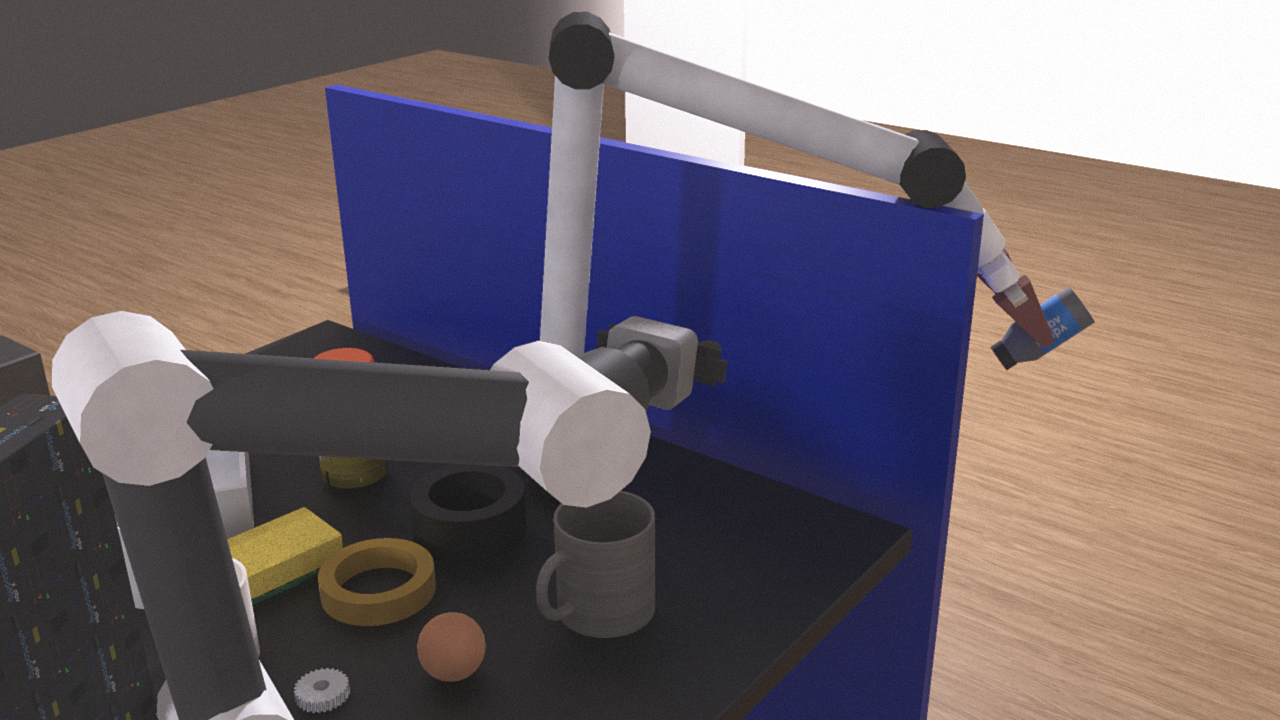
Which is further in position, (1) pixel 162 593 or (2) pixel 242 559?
(2) pixel 242 559

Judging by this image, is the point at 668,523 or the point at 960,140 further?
the point at 960,140

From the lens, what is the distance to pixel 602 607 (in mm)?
1093

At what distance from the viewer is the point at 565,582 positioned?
3.615 ft

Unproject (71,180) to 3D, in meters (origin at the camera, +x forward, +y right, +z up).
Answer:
(4.947, -2.244, 0.709)

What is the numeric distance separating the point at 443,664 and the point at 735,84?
575 mm

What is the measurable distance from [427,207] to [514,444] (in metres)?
0.915

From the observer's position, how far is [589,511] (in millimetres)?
1149

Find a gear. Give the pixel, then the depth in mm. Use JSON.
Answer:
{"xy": [329, 693], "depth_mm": 1029}

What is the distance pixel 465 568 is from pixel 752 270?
432mm

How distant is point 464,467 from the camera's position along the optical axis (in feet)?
4.214

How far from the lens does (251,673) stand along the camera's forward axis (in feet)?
2.752

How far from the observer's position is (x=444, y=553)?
121.1 centimetres

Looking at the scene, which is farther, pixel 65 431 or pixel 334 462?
pixel 334 462

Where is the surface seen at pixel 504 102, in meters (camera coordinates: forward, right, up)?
(6.038, -0.653, 1.241)

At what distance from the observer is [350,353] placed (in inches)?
52.01

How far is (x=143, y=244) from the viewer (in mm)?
4268

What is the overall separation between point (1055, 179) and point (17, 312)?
3.674 metres
